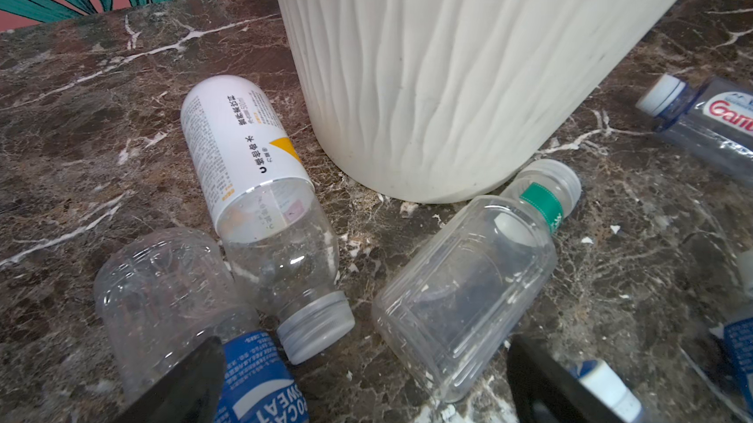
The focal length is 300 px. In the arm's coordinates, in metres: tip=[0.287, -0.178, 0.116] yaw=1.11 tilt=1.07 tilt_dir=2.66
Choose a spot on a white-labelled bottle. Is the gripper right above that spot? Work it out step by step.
White-labelled bottle: at (270, 220)
Spot straight below the gripper: (356, 376)
Offset right in the image ≈ -0.049 m
Offset up in the image ≈ 0.068 m
Image right, in the arm's axes = (cos(yaw), sin(yaw)) = (cos(1.11), sin(1.11)) = (0.445, 0.896)
Image up, in the arm's axes = (-sin(yaw), cos(yaw)) = (-0.896, 0.445)
Move = offset right × image right + offset up × image up = -0.049 × (0.445, 0.896) + 0.068 × (-0.896, 0.445) = (-0.083, -0.014) m
Goal = tip + move = (0.287, -0.178) + (-0.083, -0.014) = (0.204, -0.192) m
Length of the move = √((-0.083)² + (-0.014)²) = 0.084 m
Lined up (within 0.02 m)? 0.084 ≥ 0.02, so no
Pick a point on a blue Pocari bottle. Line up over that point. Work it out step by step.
Blue Pocari bottle: at (599, 378)
Spot straight below the gripper: (356, 376)
Offset right in the image ≈ 0.117 m
Offset up in the image ≈ -0.004 m
Image right, in the arm's axes = (cos(yaw), sin(yaw)) = (cos(1.11), sin(1.11)) = (0.445, 0.896)
Image up, in the arm's axes = (-sin(yaw), cos(yaw)) = (-0.896, 0.445)
Move = offset right × image right + offset up × image up = 0.117 × (0.445, 0.896) + (-0.004) × (-0.896, 0.445) = (0.056, 0.103) m
Goal = tip + move = (0.287, -0.178) + (0.056, 0.103) = (0.343, -0.075) m
Length of the move = √(0.056² + 0.103²) = 0.117 m
Lined up before moving (within 0.02 m)? 0.117 ≥ 0.02, so no
